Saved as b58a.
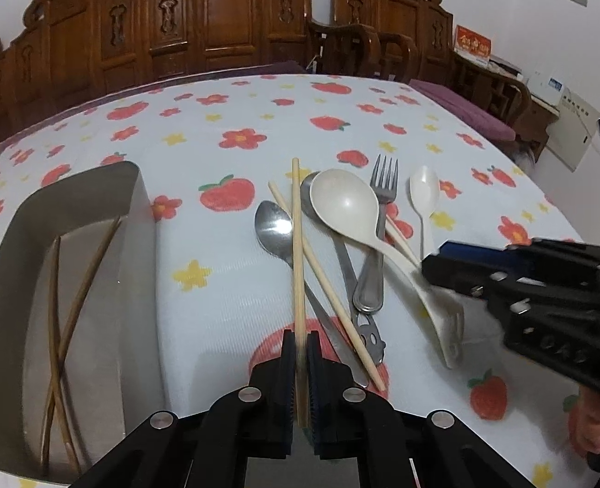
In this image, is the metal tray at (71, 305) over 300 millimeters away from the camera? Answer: no
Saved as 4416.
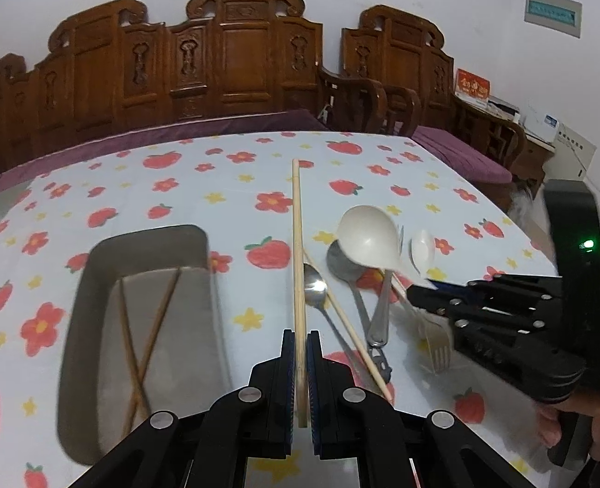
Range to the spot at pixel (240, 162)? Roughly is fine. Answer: 497 millimeters
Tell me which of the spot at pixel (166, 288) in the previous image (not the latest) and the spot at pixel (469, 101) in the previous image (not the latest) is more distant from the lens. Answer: the spot at pixel (469, 101) in the previous image (not the latest)
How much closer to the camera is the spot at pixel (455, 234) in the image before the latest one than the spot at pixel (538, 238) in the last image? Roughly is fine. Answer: 1097 millimeters
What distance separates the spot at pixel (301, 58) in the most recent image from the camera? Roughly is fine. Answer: 1105 millimeters
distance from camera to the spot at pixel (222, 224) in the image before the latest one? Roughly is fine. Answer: 218 millimeters
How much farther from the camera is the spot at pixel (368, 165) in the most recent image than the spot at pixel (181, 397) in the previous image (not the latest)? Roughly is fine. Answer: 407 millimeters
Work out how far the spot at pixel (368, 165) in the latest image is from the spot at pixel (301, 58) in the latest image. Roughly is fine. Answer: 913 millimeters
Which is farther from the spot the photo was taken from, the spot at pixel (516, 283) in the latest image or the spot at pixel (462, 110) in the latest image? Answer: the spot at pixel (462, 110) in the latest image
